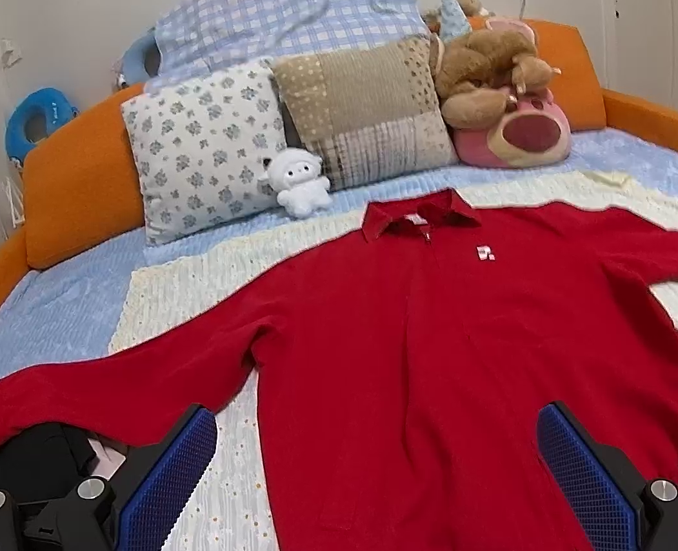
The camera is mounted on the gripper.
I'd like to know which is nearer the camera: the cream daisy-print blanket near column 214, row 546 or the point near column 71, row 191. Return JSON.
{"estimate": "cream daisy-print blanket"}

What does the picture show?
A red collared top is laid out on a bed or sofa with cushions and stuffed toys behind it, and two gripper jaws are in the foreground.

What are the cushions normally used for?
Resting or leaning on

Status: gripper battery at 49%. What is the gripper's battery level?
49%

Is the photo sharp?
It is slightly soft and grainy, but the main objects are clear.

